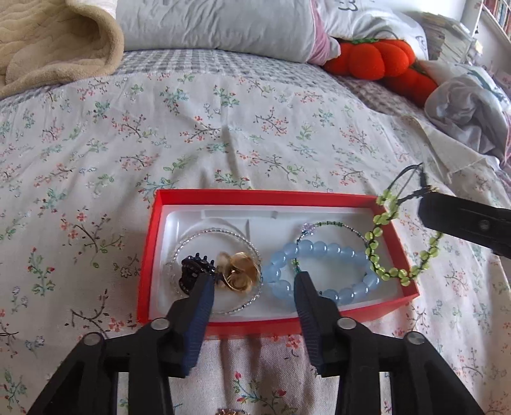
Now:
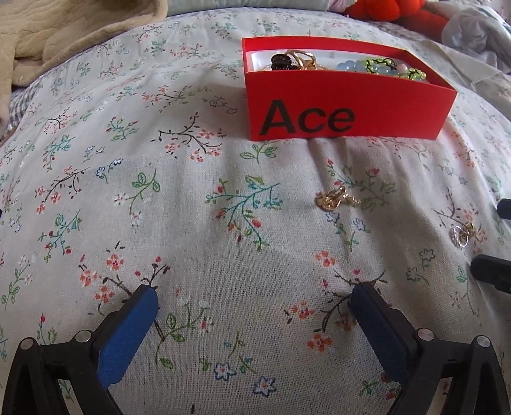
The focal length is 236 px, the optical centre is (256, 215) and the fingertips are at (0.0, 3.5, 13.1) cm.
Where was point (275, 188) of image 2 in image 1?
[178, 408]
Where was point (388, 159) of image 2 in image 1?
[300, 378]
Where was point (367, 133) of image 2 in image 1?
[290, 333]
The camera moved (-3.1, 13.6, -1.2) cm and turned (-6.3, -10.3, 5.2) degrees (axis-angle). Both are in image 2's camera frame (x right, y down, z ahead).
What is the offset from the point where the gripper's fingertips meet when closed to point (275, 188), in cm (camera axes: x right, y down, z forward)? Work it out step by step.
In image 1: (178, 408)
Lens distortion: too large to triangulate
Depth ≈ 14.6 cm
Right of the camera = (x − centre x) × depth / focal length = (275 − 256) × 14.6 / 236 = 1.2 cm
Down from the camera = (y − centre y) × depth / focal length = (188 − 215) × 14.6 / 236 = -1.7 cm
Offset = (right, down, depth) − fingertips = (1.2, -1.7, 14.6) − (0.0, 3.5, 13.1) = (1.2, -5.2, 1.5) cm
Between the fingers? no
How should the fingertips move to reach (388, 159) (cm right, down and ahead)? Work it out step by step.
In image 1: (300, 378)
Lens distortion: too large to triangulate
Depth ≈ 15.2 cm
Right of the camera ≈ 9.8 cm
Down from the camera ≈ -4.2 cm
Offset = (right, down, depth) − fingertips = (9.8, -4.2, 15.2) − (0.0, 3.5, 13.1) = (9.8, -7.7, 2.1) cm
Between the fingers? no
